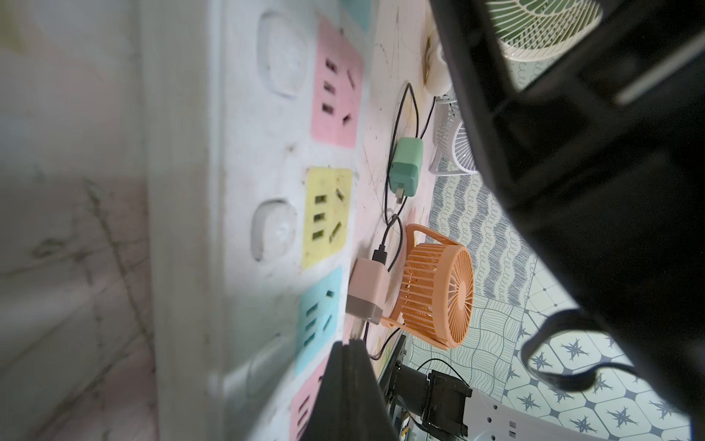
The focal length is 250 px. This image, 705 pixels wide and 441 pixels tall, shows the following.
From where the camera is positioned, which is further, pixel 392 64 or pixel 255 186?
pixel 392 64

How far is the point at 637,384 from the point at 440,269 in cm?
66.8

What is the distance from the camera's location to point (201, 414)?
68 millimetres

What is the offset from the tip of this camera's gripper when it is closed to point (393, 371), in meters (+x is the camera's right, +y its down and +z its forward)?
(0.084, 0.223, 0.367)

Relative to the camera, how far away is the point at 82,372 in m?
0.062

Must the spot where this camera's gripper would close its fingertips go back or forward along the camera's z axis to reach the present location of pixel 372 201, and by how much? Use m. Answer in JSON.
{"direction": "forward", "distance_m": 0.137}

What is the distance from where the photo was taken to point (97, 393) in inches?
2.58

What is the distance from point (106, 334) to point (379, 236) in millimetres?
228

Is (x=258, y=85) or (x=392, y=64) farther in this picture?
(x=392, y=64)

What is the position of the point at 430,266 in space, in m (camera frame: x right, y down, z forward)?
(0.111, 0.064, 0.332)

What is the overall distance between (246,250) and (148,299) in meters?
0.036

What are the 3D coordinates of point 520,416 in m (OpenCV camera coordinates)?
(0.244, 0.266, 0.349)

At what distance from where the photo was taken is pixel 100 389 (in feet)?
0.216

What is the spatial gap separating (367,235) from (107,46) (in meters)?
0.204

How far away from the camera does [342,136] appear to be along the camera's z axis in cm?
9.7

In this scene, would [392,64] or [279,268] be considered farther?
[392,64]

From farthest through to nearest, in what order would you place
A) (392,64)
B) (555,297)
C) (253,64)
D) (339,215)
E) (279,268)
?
(555,297) → (392,64) → (339,215) → (279,268) → (253,64)

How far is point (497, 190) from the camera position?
6.3 centimetres

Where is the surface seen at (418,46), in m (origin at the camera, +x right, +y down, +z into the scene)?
(0.081, -0.182, 0.283)

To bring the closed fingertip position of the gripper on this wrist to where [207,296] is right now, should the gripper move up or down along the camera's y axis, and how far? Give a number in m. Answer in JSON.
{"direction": "up", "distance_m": 0.032}

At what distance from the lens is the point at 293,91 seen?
0.068 m

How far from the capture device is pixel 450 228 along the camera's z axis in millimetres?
711

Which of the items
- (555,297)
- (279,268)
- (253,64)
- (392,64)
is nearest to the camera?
(253,64)

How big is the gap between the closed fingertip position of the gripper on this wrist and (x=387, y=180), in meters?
0.187

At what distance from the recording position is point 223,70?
2.01 inches

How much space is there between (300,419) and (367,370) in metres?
0.056

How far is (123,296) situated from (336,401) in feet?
0.208
